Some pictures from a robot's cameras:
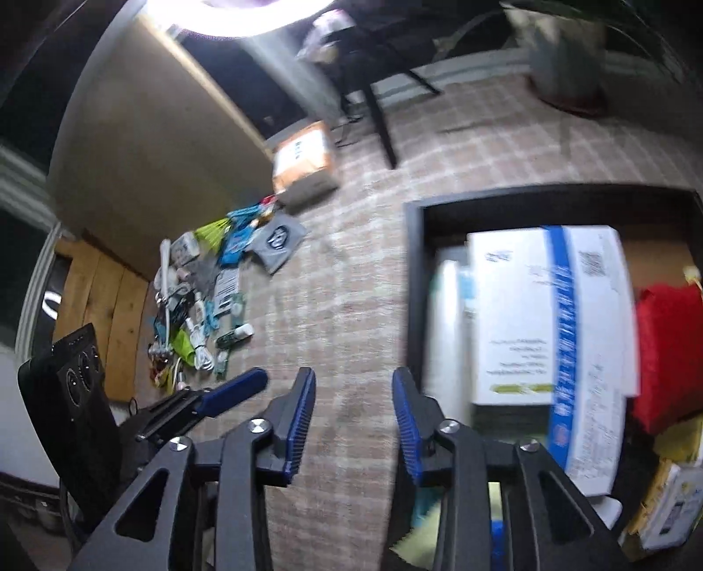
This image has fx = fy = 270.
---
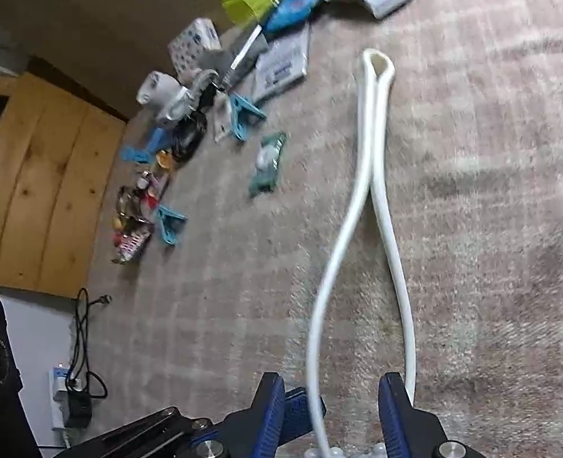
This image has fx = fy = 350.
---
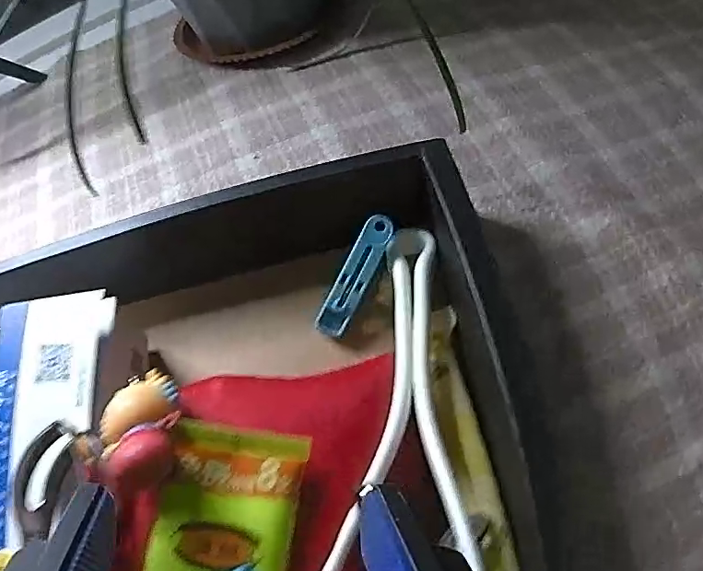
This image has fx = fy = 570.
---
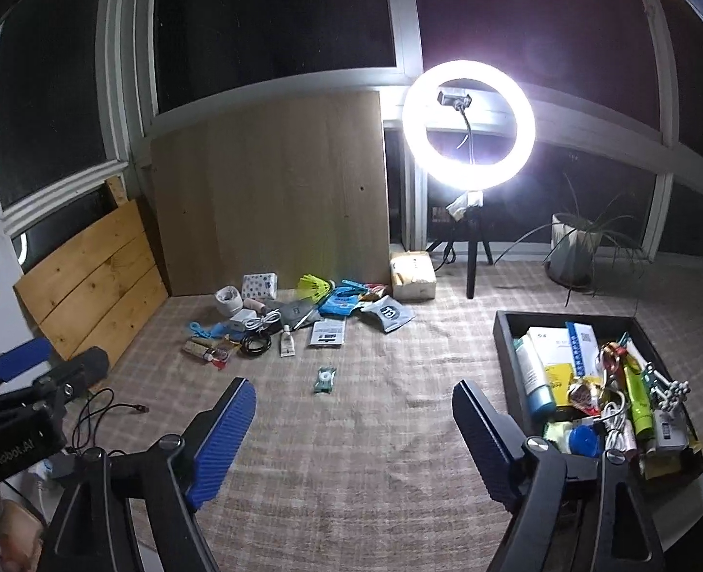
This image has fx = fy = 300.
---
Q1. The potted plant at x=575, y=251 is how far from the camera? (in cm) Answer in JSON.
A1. {"estimate_cm": 52.3}

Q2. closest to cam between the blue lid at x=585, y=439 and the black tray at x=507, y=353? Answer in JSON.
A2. {"estimate": "blue lid"}

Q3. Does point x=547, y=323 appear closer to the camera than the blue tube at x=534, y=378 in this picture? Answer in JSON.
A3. {"estimate": false}

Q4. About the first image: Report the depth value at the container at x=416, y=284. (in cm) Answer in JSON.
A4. {"estimate_cm": 18.9}

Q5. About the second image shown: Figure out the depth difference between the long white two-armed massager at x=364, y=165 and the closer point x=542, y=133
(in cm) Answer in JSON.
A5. {"estimate_cm": 4.6}

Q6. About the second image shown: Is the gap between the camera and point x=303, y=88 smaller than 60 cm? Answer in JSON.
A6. {"estimate": true}

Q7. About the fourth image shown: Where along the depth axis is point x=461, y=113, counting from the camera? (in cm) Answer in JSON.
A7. {"estimate_cm": 50.6}

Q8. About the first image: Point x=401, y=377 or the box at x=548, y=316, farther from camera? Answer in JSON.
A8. {"estimate": "box at x=548, y=316"}

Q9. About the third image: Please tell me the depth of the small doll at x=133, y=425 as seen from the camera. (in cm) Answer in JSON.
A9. {"estimate_cm": 16.9}

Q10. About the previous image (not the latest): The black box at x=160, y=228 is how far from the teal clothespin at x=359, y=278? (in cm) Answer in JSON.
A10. {"estimate_cm": 9.2}

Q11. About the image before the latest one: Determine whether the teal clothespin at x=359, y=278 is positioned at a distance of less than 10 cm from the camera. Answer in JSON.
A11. {"estimate": false}

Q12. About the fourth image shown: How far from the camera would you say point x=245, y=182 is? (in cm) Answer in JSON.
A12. {"estimate_cm": 56.9}

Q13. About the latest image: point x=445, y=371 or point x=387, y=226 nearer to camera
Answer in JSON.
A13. {"estimate": "point x=445, y=371"}

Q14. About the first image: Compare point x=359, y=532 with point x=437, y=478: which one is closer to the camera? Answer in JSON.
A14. {"estimate": "point x=437, y=478"}

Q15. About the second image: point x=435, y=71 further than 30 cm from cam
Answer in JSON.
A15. {"estimate": false}

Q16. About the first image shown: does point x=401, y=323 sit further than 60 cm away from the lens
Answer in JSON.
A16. {"estimate": false}

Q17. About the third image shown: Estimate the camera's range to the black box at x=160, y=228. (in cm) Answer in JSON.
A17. {"estimate_cm": 24.5}

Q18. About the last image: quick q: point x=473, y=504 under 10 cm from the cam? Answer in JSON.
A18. {"estimate": false}

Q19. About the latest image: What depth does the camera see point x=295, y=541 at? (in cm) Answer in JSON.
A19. {"estimate_cm": 22.4}

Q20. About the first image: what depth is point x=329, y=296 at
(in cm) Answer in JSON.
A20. {"estimate_cm": 28.2}

